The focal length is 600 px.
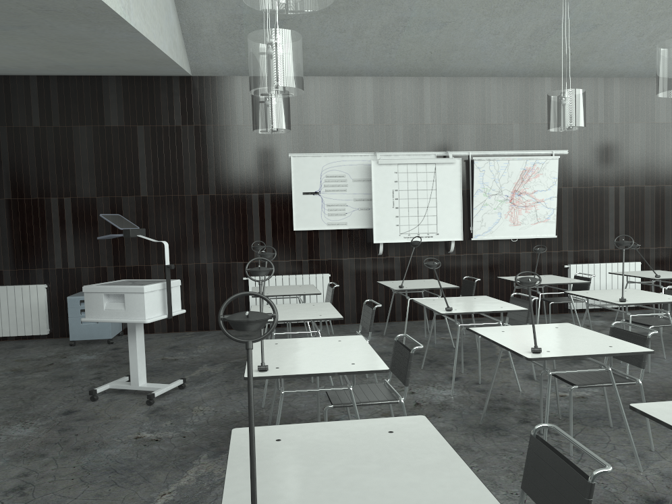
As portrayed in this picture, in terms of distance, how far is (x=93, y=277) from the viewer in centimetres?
751

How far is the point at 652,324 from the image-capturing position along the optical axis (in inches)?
203

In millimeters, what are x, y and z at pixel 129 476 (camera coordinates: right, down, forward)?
(-1148, 1248, 3331)

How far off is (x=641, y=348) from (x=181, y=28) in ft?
18.6

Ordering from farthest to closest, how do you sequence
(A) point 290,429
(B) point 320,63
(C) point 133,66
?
(B) point 320,63 > (C) point 133,66 > (A) point 290,429

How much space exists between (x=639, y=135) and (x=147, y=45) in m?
6.73

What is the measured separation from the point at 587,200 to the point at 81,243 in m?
6.74

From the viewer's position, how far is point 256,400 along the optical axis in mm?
4663

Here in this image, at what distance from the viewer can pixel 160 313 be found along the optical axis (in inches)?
185

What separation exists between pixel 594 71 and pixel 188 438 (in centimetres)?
712

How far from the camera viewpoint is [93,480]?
3.28m

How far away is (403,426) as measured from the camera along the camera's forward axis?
6.89ft

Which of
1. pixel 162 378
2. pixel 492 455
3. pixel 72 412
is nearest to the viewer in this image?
pixel 492 455

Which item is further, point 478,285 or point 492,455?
point 478,285

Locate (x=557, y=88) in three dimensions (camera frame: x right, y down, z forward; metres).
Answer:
(3.03, -2.24, 8.19)

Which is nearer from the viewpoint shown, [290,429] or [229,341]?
[290,429]

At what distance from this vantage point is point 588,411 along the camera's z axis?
165 inches

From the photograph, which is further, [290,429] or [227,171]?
[227,171]

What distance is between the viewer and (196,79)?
7.59 meters

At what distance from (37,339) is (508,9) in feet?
22.5

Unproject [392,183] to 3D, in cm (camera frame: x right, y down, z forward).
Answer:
(73, -88, 771)

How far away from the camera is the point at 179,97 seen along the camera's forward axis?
298 inches

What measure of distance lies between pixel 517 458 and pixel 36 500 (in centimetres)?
260
